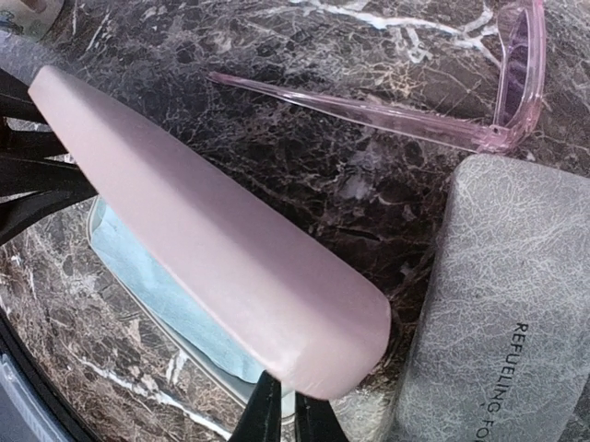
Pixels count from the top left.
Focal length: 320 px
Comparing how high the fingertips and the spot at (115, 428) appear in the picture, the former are higher.
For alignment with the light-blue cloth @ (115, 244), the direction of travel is left.
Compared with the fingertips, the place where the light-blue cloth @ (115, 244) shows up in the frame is higher.
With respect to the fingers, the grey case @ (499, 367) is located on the right.
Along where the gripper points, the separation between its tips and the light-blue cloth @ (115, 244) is 8.1 cm.
